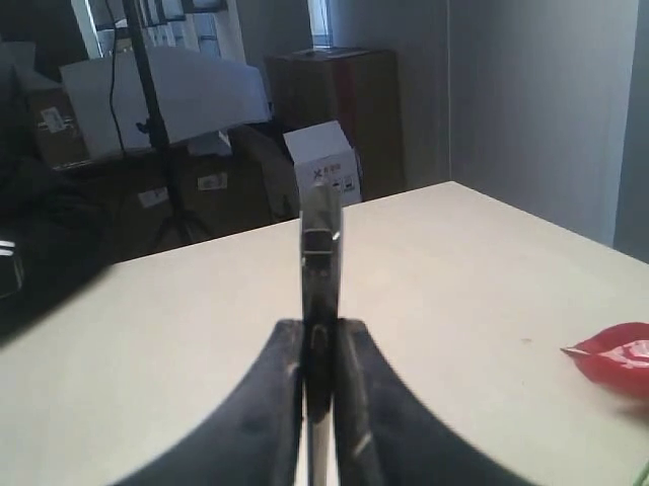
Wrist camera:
### Estimate the distance between the camera and the spot at pixel x=268, y=297. (in cm)
about 58.1 cm

### What depth would a depth sensor at the camera report for the spot at pixel x=80, y=71, in cm?
about 164.9 cm

### Depth estimate for the spot at pixel x=88, y=300, please. (in cm)
about 63.3 cm

### The spot at pixel x=57, y=99 vs the spot at pixel x=30, y=375: is the first one nearer the camera?
no

### For this photo, is the spot at pixel x=522, y=468 or the spot at pixel x=234, y=411 closer to the camera?
the spot at pixel x=234, y=411

### What's the length of the vector from the spot at pixel x=268, y=297 to the spot at pixel x=30, y=375, in cm?
about 25.0 cm

